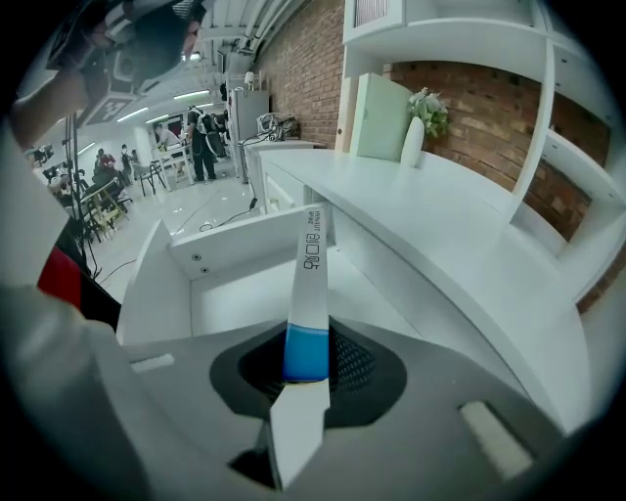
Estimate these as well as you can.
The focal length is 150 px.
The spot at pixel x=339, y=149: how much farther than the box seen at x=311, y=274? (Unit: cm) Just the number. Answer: 48.7
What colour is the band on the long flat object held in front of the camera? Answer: The band is blue.
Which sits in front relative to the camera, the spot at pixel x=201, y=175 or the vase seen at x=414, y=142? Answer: vase seen at x=414, y=142
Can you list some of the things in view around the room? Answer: Open drawer, desk, shelves, vase with flowers, people, chairs
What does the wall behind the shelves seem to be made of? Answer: Reddish-brown brick
